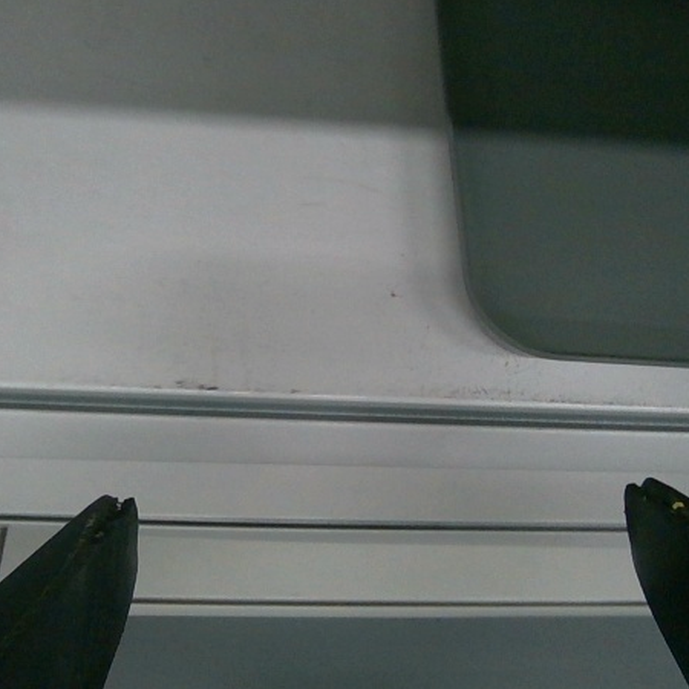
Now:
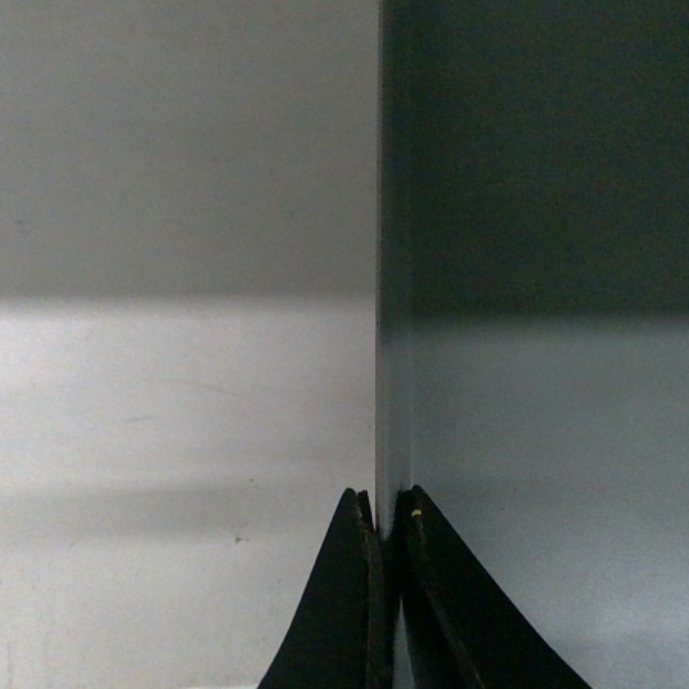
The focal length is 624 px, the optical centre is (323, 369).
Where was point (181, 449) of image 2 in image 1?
[345, 226]
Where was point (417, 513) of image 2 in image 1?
on the gripper
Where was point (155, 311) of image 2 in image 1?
[319, 131]
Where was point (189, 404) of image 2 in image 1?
[349, 196]
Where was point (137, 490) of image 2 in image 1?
[310, 253]
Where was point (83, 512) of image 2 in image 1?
[268, 264]
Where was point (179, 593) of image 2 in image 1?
[346, 328]
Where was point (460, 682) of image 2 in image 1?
on the gripper
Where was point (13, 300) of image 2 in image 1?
[204, 114]
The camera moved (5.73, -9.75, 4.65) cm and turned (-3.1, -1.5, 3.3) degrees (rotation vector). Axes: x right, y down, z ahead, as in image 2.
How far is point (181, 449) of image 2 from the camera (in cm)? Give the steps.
Match in image 1: (345, 226)
Lens distortion: small
Corrected for the turn = (345, 226) rotated by (3.1, 1.5, -3.3) degrees = (352, 188)
Parallax in y = 188 − 449 = -261 px
Pixels from centre = 188 − 369 = -181 px
Depth = (focal length × move down − pixels from centre × move ahead) / parallax = (624 × (-9.75) − (-181) × 4.65) / (-261) = (-6084 − (-841.65)) / (-261) = -5242.35 / (-261) = 20.1 cm
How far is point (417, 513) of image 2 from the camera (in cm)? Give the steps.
Match in image 1: it moves with the camera, so can't triangulate
Depth ≈ 8.8 cm
